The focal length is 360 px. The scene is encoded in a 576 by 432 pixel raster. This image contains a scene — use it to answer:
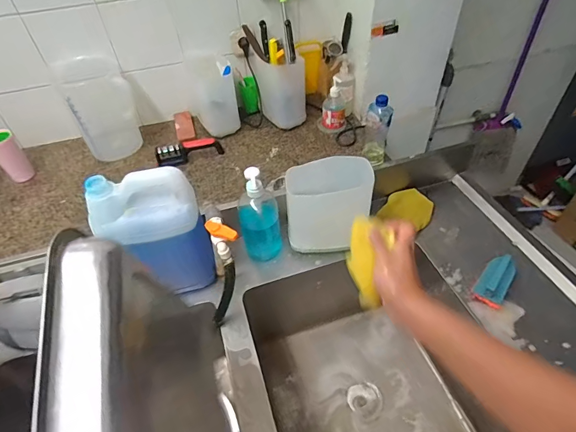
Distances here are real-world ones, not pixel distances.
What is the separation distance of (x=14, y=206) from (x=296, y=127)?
0.884 metres

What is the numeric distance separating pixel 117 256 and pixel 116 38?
1017 mm

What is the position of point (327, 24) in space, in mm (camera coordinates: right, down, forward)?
(137, -658, 1232)

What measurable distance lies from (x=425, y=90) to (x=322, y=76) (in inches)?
14.24

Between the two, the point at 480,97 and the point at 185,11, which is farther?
the point at 480,97

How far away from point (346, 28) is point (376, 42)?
0.415 feet

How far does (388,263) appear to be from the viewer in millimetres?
487

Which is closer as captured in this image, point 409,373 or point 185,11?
point 409,373

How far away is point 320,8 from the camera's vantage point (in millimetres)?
1198

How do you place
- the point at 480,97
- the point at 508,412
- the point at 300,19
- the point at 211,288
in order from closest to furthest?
the point at 508,412 → the point at 211,288 → the point at 300,19 → the point at 480,97

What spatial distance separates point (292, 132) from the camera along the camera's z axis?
121.6 centimetres

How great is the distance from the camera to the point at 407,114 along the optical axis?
1.243 meters

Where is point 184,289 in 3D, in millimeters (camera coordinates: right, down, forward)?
(-231, 165, 800)

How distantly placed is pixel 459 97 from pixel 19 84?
1660mm

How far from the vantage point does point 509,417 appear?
39.3 cm

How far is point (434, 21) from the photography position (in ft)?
3.501

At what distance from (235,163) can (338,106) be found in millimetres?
386

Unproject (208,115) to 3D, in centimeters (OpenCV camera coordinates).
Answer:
(-25.8, -32.5, 115.9)

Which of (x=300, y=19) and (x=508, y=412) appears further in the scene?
(x=300, y=19)

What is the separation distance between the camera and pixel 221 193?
3.321 ft

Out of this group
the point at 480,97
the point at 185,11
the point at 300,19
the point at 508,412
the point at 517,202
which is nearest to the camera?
the point at 508,412

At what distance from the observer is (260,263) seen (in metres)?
0.875

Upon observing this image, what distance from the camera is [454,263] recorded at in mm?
854
